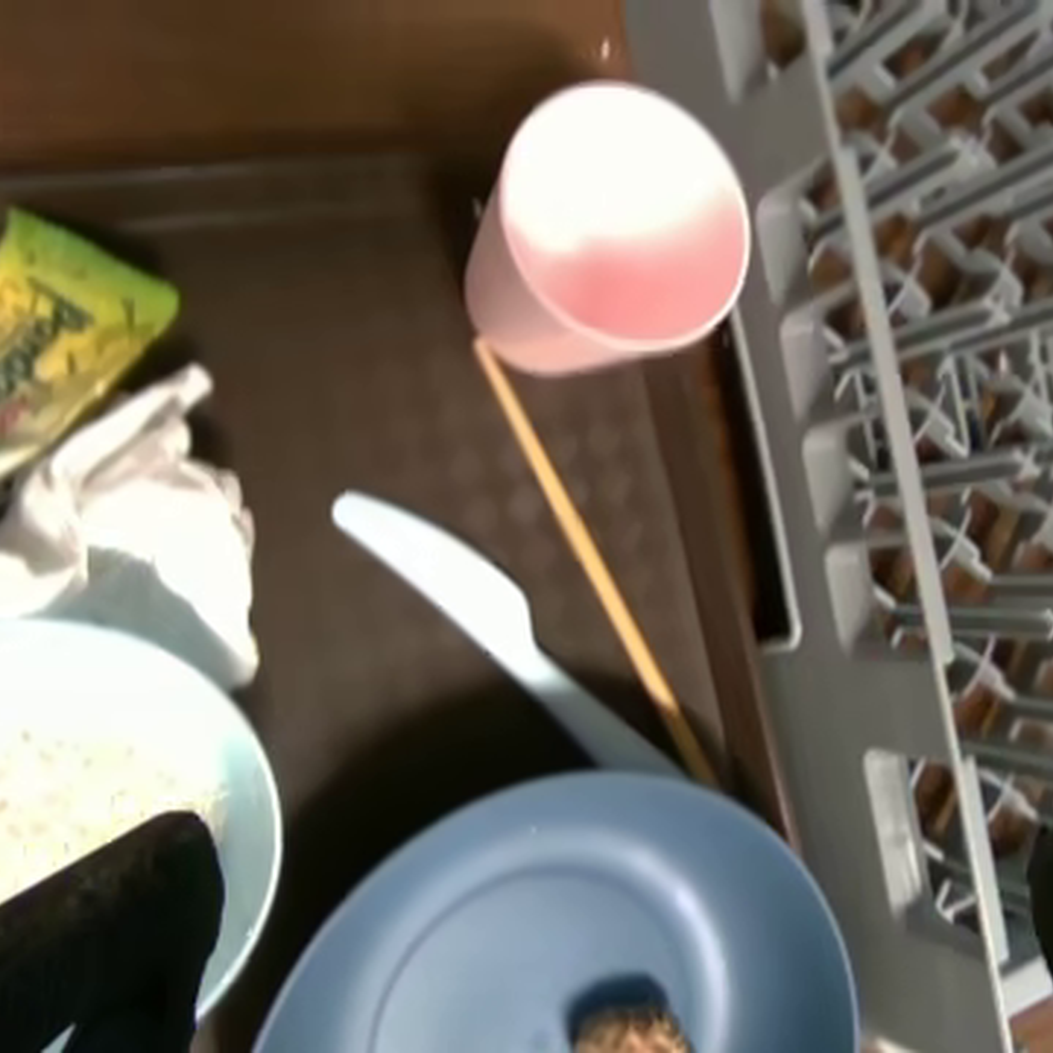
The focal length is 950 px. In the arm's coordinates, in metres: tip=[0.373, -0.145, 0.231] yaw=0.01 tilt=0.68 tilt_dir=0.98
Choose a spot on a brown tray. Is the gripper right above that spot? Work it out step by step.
Brown tray: at (337, 352)
Spot straight below the gripper: (331, 691)
Error right in the picture ~ -0.002 m
Error up in the picture ~ 0.110 m
Picture right, in the arm's axes = (cos(yaw), sin(yaw)) = (cos(0.01), sin(0.01)) = (1.000, 0.010)
Picture up, in the arm's axes = (-sin(yaw), cos(yaw)) = (-0.010, 1.000)
Move = error right * picture right + error up * picture up = -0.002 * (1.000, 0.010) + 0.110 * (-0.010, 1.000) = (-0.003, 0.110) m
Target = tip + move = (0.373, -0.145) + (-0.003, 0.110) = (0.370, -0.035) m
Distance to move = sqrt((-0.003)**2 + 0.110**2) = 0.110 m
Lined up (within 0.02 m)? 0.110 >= 0.02, so no
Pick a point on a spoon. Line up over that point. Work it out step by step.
Spoon: at (484, 618)
Spot straight below the gripper: (331, 691)
Error right in the picture ~ 0.048 m
Error up in the picture ~ 0.024 m
Picture right, in the arm's axes = (cos(yaw), sin(yaw)) = (cos(0.01), sin(0.01)) = (1.000, 0.010)
Picture up, in the arm's axes = (-sin(yaw), cos(yaw)) = (-0.010, 1.000)
Move = error right * picture right + error up * picture up = 0.048 * (1.000, 0.010) + 0.024 * (-0.010, 1.000) = (0.048, 0.024) m
Target = tip + move = (0.373, -0.145) + (0.048, 0.024) = (0.421, -0.121) m
Distance to move = sqrt(0.048**2 + 0.024**2) = 0.054 m
Lined up before the move (within 0.02 m)? 0.054 >= 0.02, so no
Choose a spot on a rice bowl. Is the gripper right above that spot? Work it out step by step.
Rice bowl: at (133, 703)
Spot straight below the gripper: (331, 691)
Error right in the picture ~ -0.055 m
Error up in the picture ~ 0.000 m
Picture right, in the arm's axes = (cos(yaw), sin(yaw)) = (cos(0.01), sin(0.01)) = (1.000, 0.010)
Picture up, in the arm's axes = (-sin(yaw), cos(yaw)) = (-0.010, 1.000)
Move = error right * picture right + error up * picture up = -0.055 * (1.000, 0.010) + 0.000 * (-0.010, 1.000) = (-0.055, -0.001) m
Target = tip + move = (0.373, -0.145) + (-0.055, -0.001) = (0.318, -0.146) m
Distance to move = sqrt((-0.055)**2 + (-0.001)**2) = 0.055 m
Lined up (within 0.02 m)? 0.055 >= 0.02, so no
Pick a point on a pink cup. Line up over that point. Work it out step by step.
Pink cup: at (612, 223)
Spot straight below the gripper: (331, 691)
Error right in the picture ~ 0.075 m
Error up in the picture ~ 0.149 m
Picture right, in the arm's axes = (cos(yaw), sin(yaw)) = (cos(0.01), sin(0.01)) = (1.000, 0.010)
Picture up, in the arm's axes = (-sin(yaw), cos(yaw)) = (-0.010, 1.000)
Move = error right * picture right + error up * picture up = 0.075 * (1.000, 0.010) + 0.149 * (-0.010, 1.000) = (0.074, 0.150) m
Target = tip + move = (0.373, -0.145) + (0.074, 0.150) = (0.447, 0.005) m
Distance to move = sqrt(0.074**2 + 0.150**2) = 0.167 m
Lined up before the move (within 0.02 m)? 0.167 >= 0.02, so no
